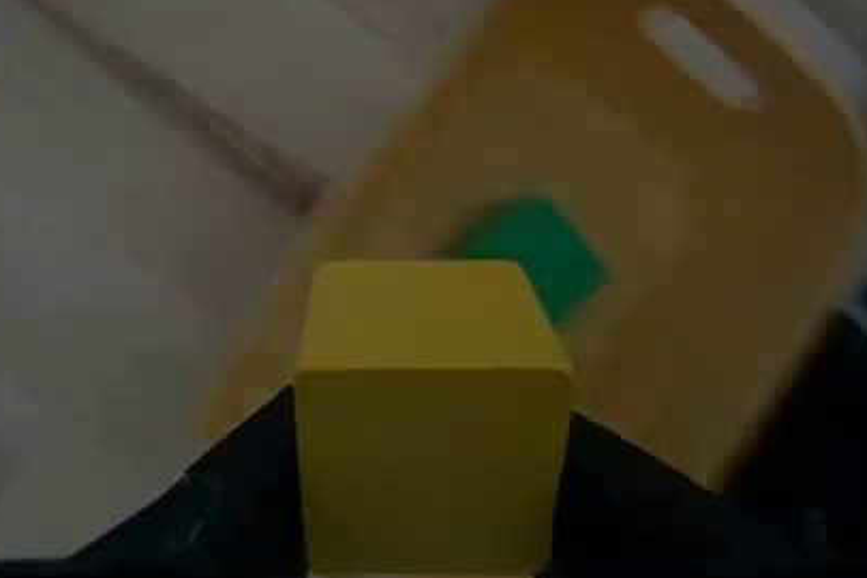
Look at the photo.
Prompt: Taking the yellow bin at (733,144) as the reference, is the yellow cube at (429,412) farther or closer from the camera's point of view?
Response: Closer

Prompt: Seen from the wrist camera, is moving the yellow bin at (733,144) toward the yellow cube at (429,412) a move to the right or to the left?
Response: Left

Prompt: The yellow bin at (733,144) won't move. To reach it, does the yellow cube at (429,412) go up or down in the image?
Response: Up

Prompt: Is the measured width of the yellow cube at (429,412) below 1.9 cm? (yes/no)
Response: No

